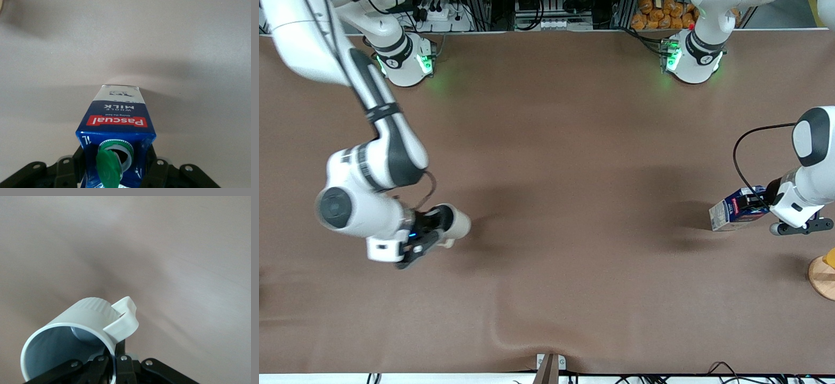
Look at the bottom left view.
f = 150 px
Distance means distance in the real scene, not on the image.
the spot at pixel (x=132, y=279)–the spot at pixel (x=135, y=272) distance - 0.5 inches
the cup @ (x=74, y=333) depth value - 8.0 inches
more remote of the spot at pixel (x=128, y=322) and the spot at pixel (x=85, y=253) - the spot at pixel (x=85, y=253)
the spot at pixel (x=135, y=272) depth (from camera) - 11.3 inches
the spot at pixel (x=244, y=256) or the spot at pixel (x=43, y=272) in front - the spot at pixel (x=244, y=256)
the spot at pixel (x=159, y=238) depth - 10.6 inches
